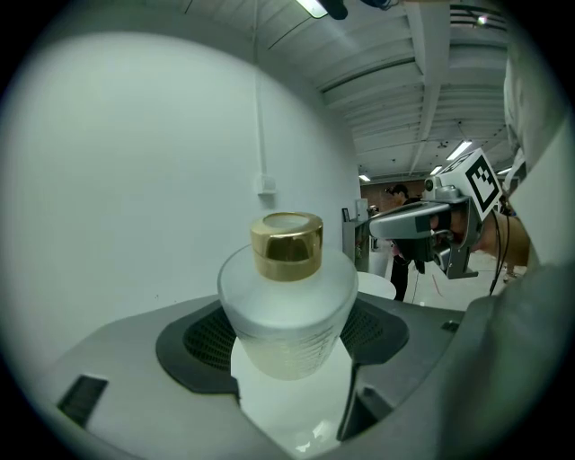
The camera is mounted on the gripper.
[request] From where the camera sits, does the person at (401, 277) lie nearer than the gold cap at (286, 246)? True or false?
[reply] False.
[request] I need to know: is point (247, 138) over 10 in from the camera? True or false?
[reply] True.
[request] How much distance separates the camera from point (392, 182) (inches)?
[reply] 188.9 in.
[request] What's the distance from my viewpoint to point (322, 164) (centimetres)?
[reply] 105.8 cm.
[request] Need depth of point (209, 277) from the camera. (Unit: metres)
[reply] 0.454 m.
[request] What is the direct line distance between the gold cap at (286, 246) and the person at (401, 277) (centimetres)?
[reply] 213.9 cm.
